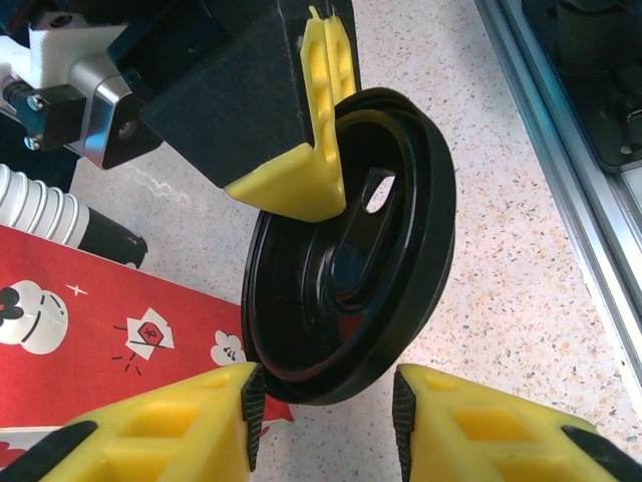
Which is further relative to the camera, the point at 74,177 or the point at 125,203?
the point at 74,177

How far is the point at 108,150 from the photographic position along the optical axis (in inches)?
6.48

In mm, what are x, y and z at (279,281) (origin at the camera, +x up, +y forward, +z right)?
(-15, 141, -15)

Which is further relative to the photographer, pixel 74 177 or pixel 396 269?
pixel 74 177

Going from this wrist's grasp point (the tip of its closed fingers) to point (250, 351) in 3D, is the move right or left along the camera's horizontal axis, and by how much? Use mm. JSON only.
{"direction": "left", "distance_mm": 24}

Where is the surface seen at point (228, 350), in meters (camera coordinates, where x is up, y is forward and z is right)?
(-0.086, 0.302, -0.072)

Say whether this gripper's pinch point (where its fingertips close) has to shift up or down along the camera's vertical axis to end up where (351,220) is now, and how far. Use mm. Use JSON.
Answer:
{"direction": "up", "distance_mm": 41}

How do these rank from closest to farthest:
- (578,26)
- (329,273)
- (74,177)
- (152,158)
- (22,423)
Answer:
(329,273) → (22,423) → (578,26) → (152,158) → (74,177)

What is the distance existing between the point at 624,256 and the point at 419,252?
9.42 inches

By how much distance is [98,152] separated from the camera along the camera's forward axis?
6.45 inches

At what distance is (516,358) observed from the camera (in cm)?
25.2

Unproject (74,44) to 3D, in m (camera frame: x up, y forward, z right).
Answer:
(0.070, 0.137, -0.088)

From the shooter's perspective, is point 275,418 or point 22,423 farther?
point 275,418

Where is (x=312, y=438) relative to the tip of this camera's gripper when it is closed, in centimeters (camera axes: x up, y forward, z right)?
(-11.9, 20.9, -0.8)

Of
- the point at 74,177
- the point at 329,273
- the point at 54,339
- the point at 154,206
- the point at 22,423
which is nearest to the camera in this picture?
the point at 329,273

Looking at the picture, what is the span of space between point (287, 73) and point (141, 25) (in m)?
0.049

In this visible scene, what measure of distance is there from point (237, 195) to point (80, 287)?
15.7cm

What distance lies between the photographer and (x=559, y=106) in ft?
0.987

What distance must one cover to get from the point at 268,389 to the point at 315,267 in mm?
46

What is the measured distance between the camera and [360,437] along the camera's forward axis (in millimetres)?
284

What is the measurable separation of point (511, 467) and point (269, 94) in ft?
0.310

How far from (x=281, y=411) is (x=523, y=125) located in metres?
0.299

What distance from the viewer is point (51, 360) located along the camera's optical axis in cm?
18.5

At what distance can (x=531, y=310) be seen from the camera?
25.8 cm

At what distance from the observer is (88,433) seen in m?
0.061

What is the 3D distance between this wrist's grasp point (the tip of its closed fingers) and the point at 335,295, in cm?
4.0

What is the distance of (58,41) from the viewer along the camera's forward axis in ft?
0.434
